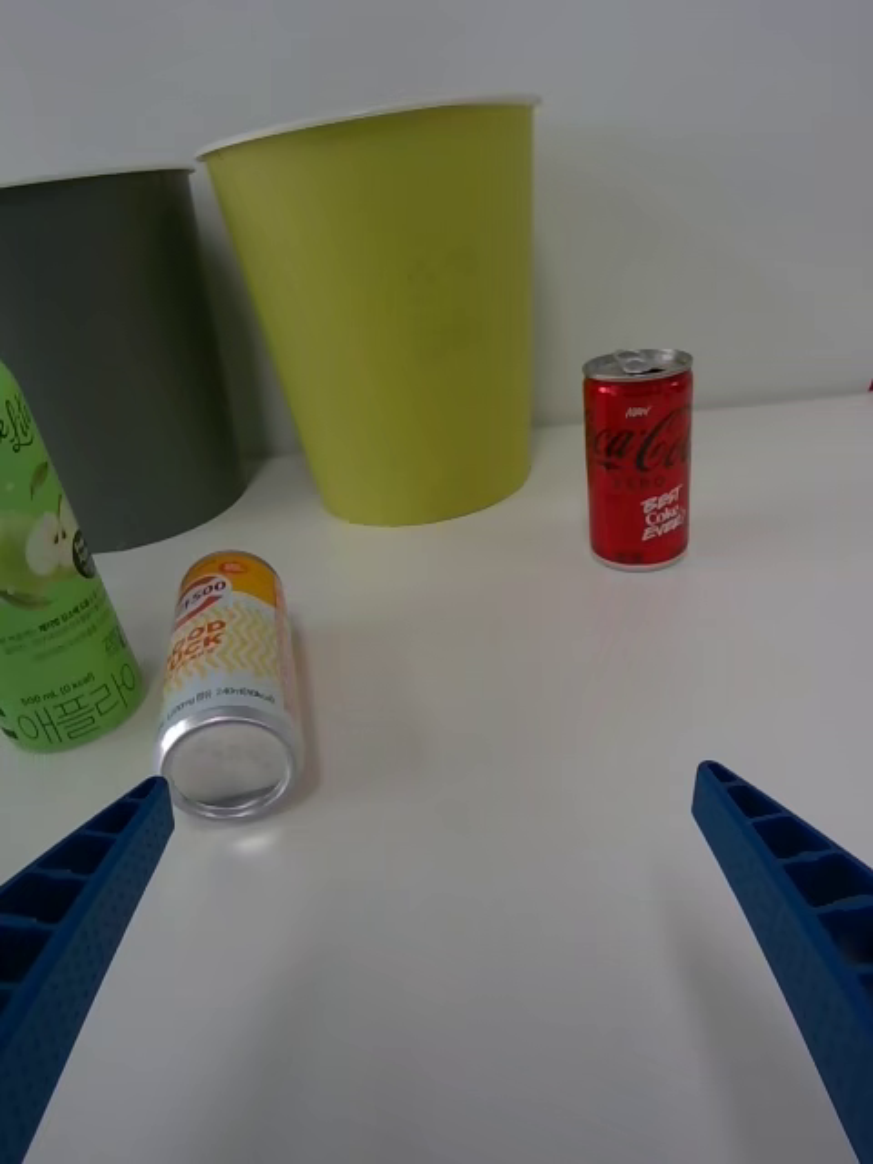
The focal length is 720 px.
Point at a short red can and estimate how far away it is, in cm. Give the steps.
Position in the image: (639, 461)
Edge pixels: (637, 351), (637, 566)
Apparent span = 566 − 351 = 215 px
Real span ≈ 10.9 cm
Depth = focal length × real span ÷ apparent span = 720 × 10.9 ÷ 215 = 36.5 cm
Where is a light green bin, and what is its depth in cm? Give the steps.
Position in the image: (391, 308)
Edge pixels: (364, 116), (440, 520)
Apparent span = √((440 − 364)² + (520 − 116)²) = 411 px
Real span ≈ 22.8 cm
Depth = focal length × real span ÷ apparent span = 720 × 22.8 ÷ 411 = 39.9 cm
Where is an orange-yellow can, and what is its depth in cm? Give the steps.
Position in the image: (230, 684)
Edge pixels: (162, 693), (295, 679)
Apparent span = √((295 − 162)² + (693 − 679)²) = 134 px
Real span ≈ 5.0 cm
Depth = focal length × real span ÷ apparent span = 720 × 5.0 ÷ 134 = 26.9 cm
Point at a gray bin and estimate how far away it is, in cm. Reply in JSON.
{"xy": [100, 353], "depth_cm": 44.0}
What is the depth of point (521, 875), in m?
0.23
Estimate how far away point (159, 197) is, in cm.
43.8
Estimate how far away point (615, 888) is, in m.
0.22
